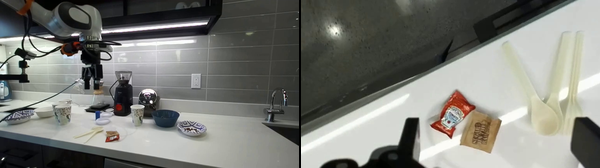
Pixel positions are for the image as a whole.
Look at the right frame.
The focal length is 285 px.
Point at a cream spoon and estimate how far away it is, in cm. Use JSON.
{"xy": [545, 119], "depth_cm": 40.6}
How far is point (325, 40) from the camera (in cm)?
127.5
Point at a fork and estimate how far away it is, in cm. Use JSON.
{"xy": [573, 105], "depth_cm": 40.0}
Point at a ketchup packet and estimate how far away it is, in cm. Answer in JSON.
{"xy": [453, 115], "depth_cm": 41.5}
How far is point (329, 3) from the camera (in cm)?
123.1
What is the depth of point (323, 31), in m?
1.266
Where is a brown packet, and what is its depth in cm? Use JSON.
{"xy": [481, 132], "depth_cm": 42.0}
